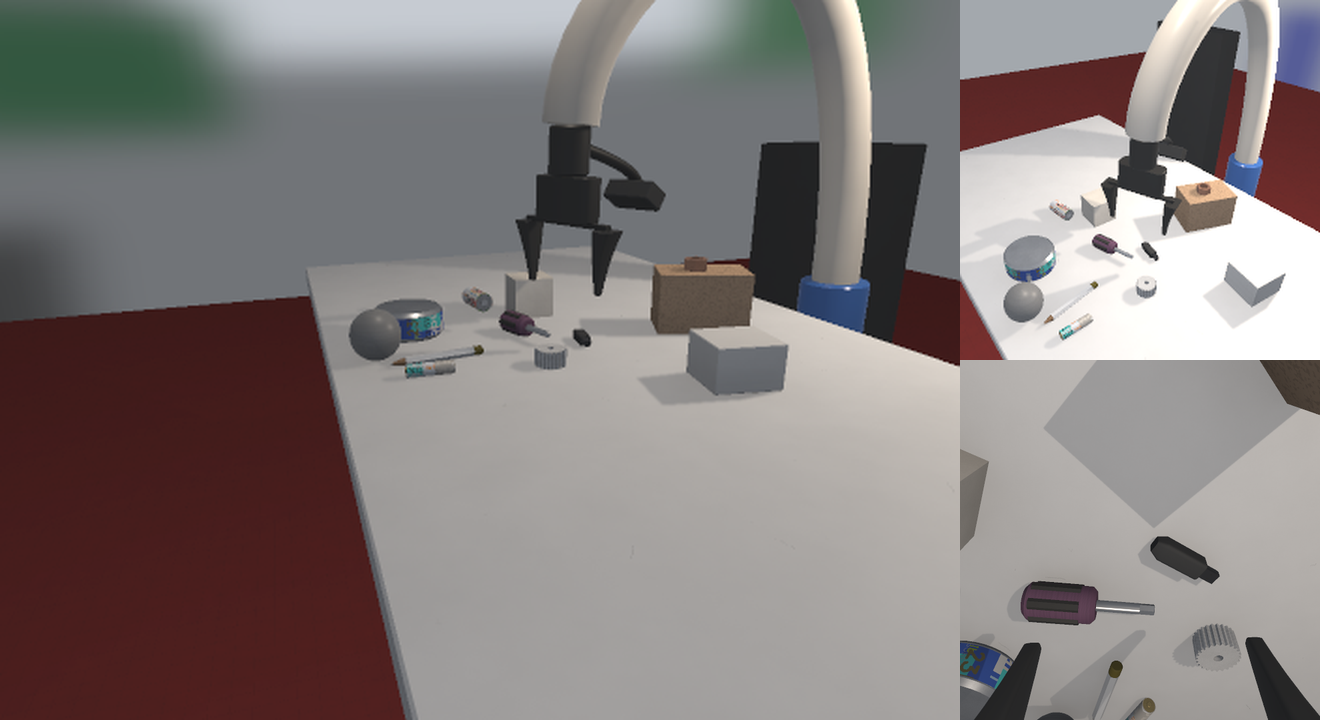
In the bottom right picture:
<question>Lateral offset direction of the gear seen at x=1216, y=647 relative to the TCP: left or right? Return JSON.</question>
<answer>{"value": "right"}</answer>
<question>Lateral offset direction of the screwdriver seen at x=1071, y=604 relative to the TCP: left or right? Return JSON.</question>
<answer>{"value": "left"}</answer>
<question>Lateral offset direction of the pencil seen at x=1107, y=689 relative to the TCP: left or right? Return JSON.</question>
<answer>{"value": "left"}</answer>
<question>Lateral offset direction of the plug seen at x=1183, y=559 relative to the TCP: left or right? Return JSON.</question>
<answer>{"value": "right"}</answer>
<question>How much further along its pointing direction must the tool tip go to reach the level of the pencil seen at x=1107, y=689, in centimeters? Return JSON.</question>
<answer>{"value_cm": 5.5}</answer>
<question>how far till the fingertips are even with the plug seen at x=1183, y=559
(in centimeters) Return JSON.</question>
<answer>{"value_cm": 5.0}</answer>
